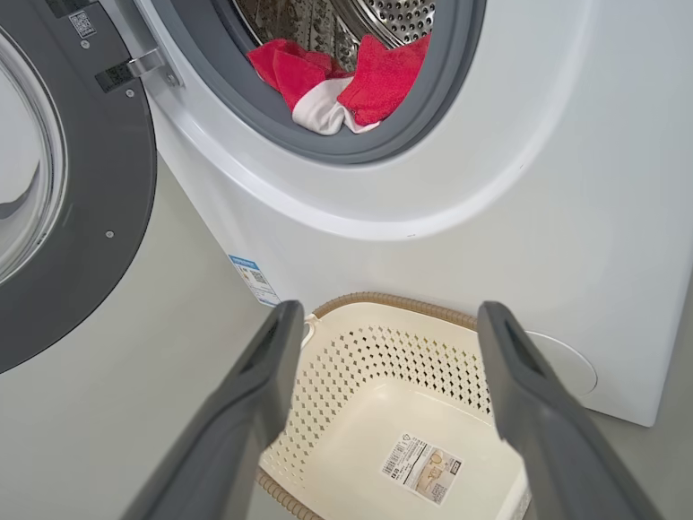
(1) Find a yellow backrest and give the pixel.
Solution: No yellow backrest in view
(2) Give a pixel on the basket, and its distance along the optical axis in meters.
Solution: <385, 307>, 0.512 metres
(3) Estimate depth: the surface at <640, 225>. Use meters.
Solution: Around 0.281 metres
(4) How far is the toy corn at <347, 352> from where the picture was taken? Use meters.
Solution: No toy corn visible
